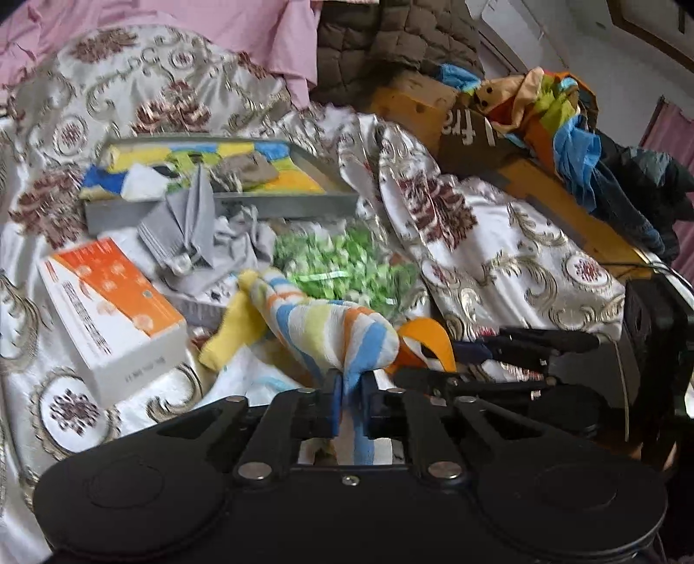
* **pixel (494, 319) distance from lens:** 15.8 inches
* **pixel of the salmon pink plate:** Salmon pink plate not visible
* **grey folded cloth (x, y):** (187, 226)
* **larger camera distance pixel (388, 308) or the orange-and-white box:** Pixel (388, 308)
* **lens-to-pixel (520, 227) distance:** 16.9 inches
* **striped towel pixel:** (321, 321)
